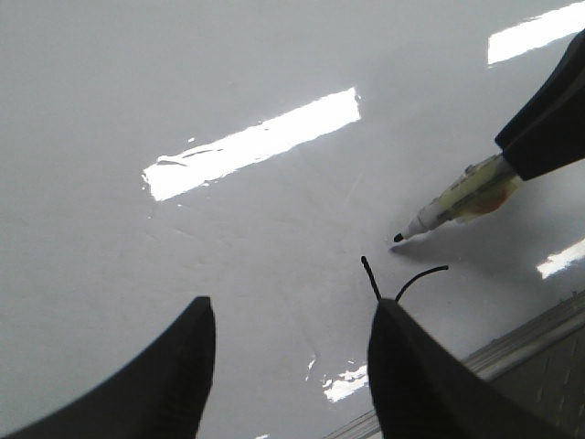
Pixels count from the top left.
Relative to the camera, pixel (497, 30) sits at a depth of 38.2 centimeters.
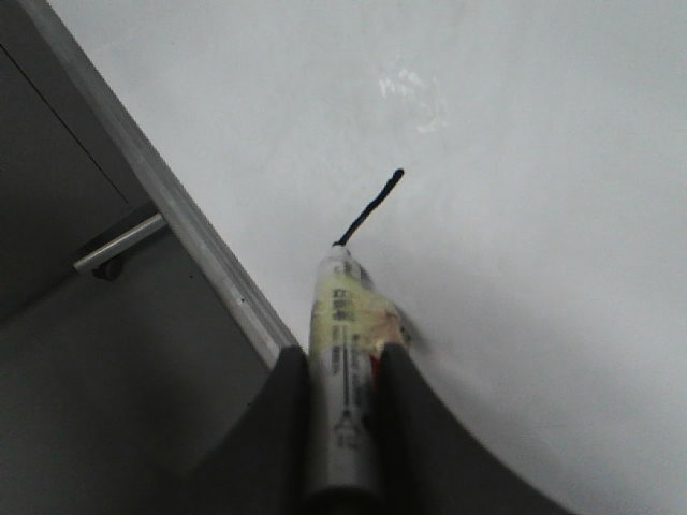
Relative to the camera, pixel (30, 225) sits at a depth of 108.3 centimeters.
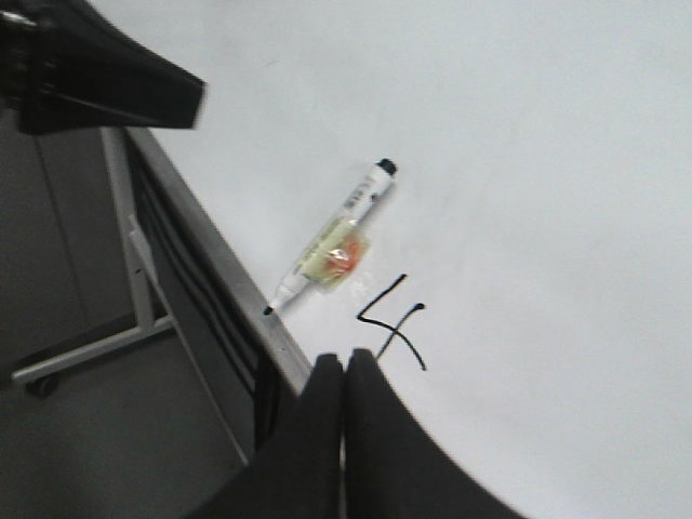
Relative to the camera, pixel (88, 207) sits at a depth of 103.8 centimeters.
